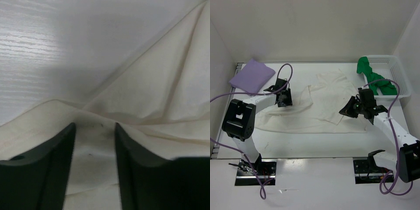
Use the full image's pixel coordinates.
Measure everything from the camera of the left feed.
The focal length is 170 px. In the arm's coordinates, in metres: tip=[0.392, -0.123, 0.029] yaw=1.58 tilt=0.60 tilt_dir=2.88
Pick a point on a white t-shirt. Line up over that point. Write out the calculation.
White t-shirt: pixel (171, 96)
Where the gripper would land: (93, 123)
Error right in the picture ≈ 0.075 m
Error up in the picture ≈ 0.022 m
Picture right, in the arm's axes = (cos(yaw), sin(yaw)) = (cos(1.58), sin(1.58)) = (-0.009, 1.000)
Picture up, in the arm's axes = (-sin(yaw), cos(yaw)) = (-1.000, -0.009)
Move = error right × picture right + error up × picture up = 0.075 × (-0.009, 1.000) + 0.022 × (-1.000, -0.009) = (-0.023, 0.075) m
Target = tip + move = (0.392, -0.123) + (-0.023, 0.075) = (0.369, -0.048) m
Length of the move = √((-0.023)² + 0.075²) = 0.078 m
Lined up already (within 0.02 m)? 0.078 ≥ 0.02, so no
